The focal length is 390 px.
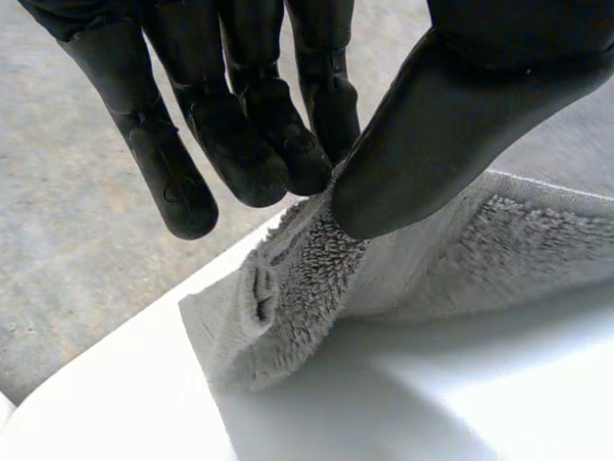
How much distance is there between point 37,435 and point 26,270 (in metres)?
0.23

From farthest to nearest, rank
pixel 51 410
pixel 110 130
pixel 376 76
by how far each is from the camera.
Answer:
pixel 376 76 → pixel 110 130 → pixel 51 410

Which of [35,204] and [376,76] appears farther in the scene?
[376,76]

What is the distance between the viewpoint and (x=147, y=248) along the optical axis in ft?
1.81

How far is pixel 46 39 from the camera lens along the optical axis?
48.6cm

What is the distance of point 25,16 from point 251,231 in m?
0.40

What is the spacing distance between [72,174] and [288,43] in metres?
0.38

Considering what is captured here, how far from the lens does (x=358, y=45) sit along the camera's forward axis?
668 mm

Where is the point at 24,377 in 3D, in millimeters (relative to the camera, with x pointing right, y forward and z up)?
(-371, 499, -193)

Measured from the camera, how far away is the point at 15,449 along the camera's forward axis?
1.195ft

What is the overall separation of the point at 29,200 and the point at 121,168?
11.9cm

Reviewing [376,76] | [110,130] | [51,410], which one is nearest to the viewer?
[51,410]

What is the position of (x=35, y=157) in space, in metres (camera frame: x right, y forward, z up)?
(-0.349, 0.490, 0.094)

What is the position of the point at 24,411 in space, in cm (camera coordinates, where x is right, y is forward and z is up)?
(-33.1, 44.4, -21.2)

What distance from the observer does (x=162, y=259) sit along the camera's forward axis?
1.840ft

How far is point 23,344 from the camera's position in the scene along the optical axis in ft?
1.63

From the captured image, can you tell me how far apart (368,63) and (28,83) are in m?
0.51

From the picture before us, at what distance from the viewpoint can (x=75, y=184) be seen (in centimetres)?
51.0

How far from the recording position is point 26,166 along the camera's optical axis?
1.596 feet

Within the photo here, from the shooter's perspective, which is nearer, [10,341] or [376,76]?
[10,341]

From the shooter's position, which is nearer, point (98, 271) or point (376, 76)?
point (98, 271)

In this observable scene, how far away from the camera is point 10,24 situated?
47.0 cm

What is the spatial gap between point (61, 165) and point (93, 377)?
27.6cm
